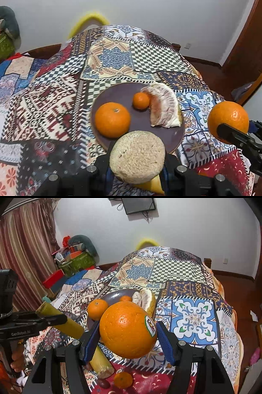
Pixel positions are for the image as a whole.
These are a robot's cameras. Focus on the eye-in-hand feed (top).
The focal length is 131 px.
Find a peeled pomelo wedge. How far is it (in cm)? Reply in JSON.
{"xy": [163, 108], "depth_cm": 25.5}
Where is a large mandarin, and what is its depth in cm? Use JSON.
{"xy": [112, 119], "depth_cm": 20.6}
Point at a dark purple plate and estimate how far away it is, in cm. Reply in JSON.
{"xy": [137, 123], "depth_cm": 26.6}
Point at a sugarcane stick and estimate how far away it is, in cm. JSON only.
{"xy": [137, 157], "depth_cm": 8.7}
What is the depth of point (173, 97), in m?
0.284
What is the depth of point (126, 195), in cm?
17.4
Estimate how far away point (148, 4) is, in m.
1.014
